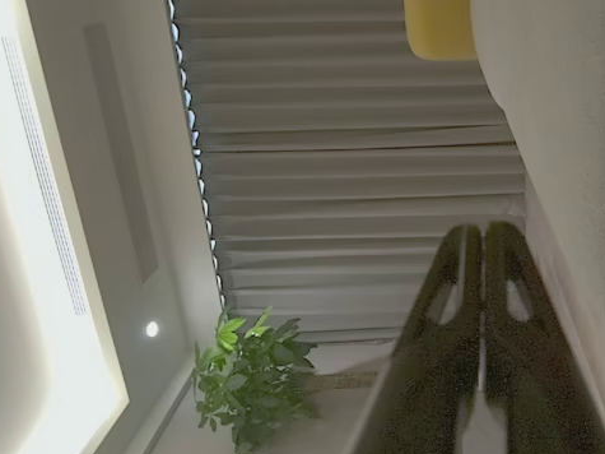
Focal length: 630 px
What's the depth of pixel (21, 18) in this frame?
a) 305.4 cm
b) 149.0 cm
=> a) 305.4 cm
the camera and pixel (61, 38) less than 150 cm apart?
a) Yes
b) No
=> b) No
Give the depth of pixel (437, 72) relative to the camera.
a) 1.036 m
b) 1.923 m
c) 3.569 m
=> c) 3.569 m
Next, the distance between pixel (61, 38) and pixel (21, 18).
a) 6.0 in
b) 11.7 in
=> b) 11.7 in
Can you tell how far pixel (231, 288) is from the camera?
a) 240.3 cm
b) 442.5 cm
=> b) 442.5 cm
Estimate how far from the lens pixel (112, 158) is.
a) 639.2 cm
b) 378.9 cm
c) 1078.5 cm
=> b) 378.9 cm
